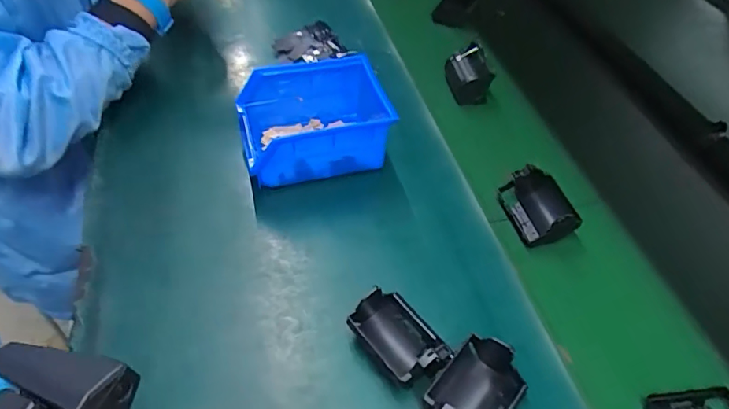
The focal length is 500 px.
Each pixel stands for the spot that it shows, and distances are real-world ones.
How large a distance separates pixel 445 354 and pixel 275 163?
0.729 ft

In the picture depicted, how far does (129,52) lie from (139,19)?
0.156 feet

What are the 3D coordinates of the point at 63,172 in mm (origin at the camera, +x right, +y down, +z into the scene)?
(-348, -37, 579)

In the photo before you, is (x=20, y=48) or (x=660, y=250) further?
(x=660, y=250)

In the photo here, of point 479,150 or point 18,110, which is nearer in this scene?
point 18,110

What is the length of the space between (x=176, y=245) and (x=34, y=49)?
0.237 meters

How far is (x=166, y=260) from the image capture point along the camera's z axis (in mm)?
438

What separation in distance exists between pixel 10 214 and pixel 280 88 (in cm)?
36.5

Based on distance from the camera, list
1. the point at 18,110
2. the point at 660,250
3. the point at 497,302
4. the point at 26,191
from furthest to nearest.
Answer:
the point at 26,191 → the point at 660,250 → the point at 18,110 → the point at 497,302

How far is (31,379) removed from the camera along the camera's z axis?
23.8 centimetres

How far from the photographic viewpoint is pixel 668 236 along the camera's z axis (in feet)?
1.734

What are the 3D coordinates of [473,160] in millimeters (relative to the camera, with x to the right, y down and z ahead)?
(129, -53, 595)

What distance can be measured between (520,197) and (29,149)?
471 mm

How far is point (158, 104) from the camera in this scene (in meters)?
0.598

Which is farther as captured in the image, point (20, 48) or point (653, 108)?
point (653, 108)

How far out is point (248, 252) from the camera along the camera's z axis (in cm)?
44.2

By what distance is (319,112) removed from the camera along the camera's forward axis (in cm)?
54.8

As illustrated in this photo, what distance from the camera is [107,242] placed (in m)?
0.444

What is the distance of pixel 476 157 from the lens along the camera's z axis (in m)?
0.597

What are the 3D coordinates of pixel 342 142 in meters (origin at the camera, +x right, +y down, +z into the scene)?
(-0.020, -0.057, 0.459)

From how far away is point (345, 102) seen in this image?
1.787 ft

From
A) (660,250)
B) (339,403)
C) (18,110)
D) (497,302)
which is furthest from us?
(660,250)

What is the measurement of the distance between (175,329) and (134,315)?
0.123ft
